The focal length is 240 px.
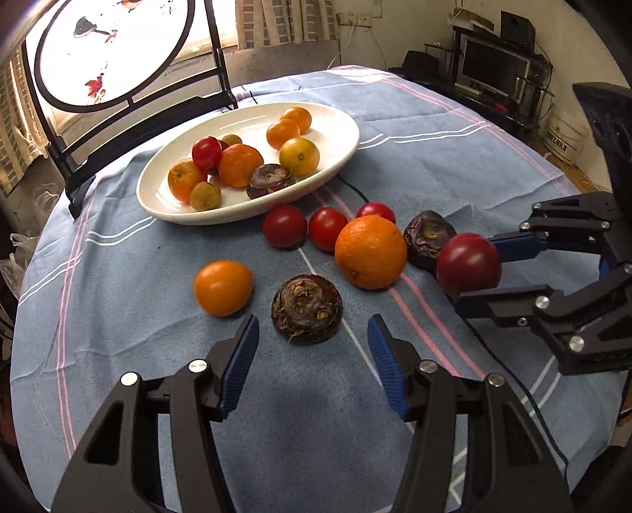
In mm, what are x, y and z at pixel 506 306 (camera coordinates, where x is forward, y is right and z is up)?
(86, 92, -22)

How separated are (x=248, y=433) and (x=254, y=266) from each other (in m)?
0.11

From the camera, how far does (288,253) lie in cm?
17.8

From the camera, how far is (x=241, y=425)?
10.7 cm

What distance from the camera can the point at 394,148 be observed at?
0.26m

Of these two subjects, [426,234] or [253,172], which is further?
[253,172]

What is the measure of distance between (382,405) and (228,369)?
3.36 inches

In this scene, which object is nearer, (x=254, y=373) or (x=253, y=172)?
(x=254, y=373)

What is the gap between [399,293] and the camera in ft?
0.50

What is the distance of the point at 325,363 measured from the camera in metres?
0.13

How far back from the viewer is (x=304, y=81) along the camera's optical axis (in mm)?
491

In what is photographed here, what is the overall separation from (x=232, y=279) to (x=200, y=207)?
93 millimetres

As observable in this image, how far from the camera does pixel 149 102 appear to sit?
27.4 cm

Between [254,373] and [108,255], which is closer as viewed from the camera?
[254,373]

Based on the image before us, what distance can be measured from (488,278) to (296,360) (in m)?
0.11

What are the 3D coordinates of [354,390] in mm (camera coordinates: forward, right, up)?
(117, 23, -71)

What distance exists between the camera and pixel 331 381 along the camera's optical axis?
0.399 feet

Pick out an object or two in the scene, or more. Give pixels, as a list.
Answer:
- brown water chestnut (306, 308)
